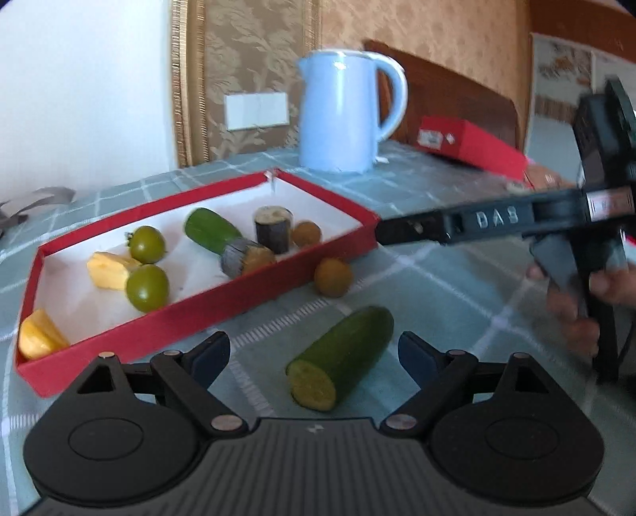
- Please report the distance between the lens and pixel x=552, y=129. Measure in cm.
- The depth of pixel x=552, y=129 is 218.3 centimeters.
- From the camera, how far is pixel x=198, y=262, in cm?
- From the lens, pixel x=198, y=262 is about 25.5 centimeters away.
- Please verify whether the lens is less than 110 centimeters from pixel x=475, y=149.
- Yes.
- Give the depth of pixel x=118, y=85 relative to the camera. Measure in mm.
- Seen from the camera, pixel x=118, y=85 lies at a depth of 489 millimeters.
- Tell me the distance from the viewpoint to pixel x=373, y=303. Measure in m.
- Pixel x=373, y=303 sits 0.222 meters from the camera.
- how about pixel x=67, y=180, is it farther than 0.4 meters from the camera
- Yes.
